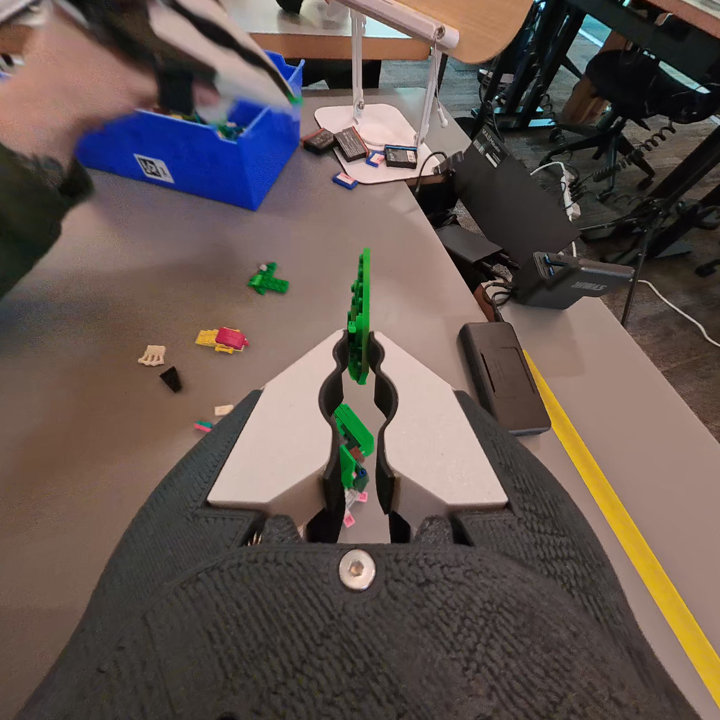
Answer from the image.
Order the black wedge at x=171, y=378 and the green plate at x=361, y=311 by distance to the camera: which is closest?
the green plate
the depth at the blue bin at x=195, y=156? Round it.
The depth is 36 cm.
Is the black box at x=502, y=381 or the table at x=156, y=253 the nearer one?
The black box is nearer.
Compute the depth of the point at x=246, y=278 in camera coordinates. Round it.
That's 37 cm.
